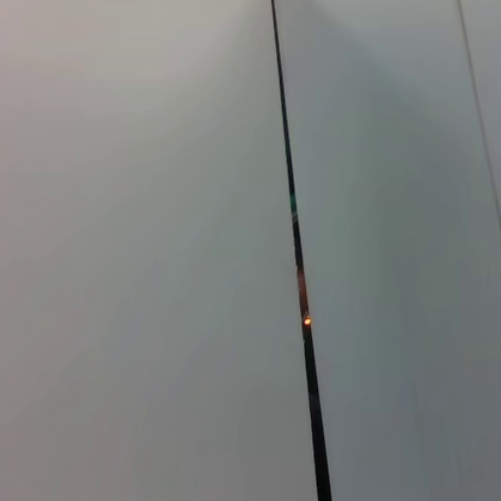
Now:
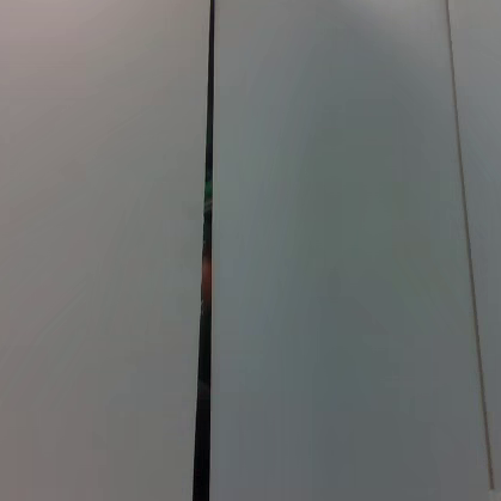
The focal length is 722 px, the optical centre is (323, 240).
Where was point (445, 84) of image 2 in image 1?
[477, 149]
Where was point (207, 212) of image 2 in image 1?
[297, 263]
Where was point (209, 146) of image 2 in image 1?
[291, 205]
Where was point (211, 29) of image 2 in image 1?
[279, 102]
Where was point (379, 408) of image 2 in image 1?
[459, 427]
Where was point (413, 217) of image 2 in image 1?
[466, 263]
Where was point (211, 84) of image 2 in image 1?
[285, 150]
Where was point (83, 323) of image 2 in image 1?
[209, 375]
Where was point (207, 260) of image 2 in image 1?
[302, 304]
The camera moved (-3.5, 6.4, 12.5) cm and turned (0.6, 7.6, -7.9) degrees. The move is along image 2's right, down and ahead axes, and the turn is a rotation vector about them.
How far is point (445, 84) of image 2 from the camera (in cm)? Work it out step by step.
In image 1: (477, 149)
Lens distortion: small
With the camera's turn undone = (477, 149) rotated by (-0.6, -7.6, 7.9) degrees = (389, 173)
Disparity in y = 173 - 84 = 89 px
Pixels from centre = 173 - 240 = -67 px
Depth = (focal length * move down - pixels from centre * move ahead) / disparity = (722 * 6.4 - (-67) * 12.5) / 89 = (4620.8 - (-837.5)) / 89 = 5458.3 / 89 = 61.3 cm
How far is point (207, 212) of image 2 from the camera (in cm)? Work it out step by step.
In image 1: (297, 263)
Lens distortion: small
With the camera's turn undone = (297, 263) rotated by (-0.6, -7.6, 7.9) degrees = (197, 260)
Disparity in y = 260 - 212 = 48 px
Pixels from centre = 260 - 240 = 20 px
Depth = (focal length * move down - pixels from centre * move ahead) / disparity = (722 * 6.4 - 20 * 12.5) / 48 = (4620.8 - 250) / 48 = 4370.8 / 48 = 91.1 cm
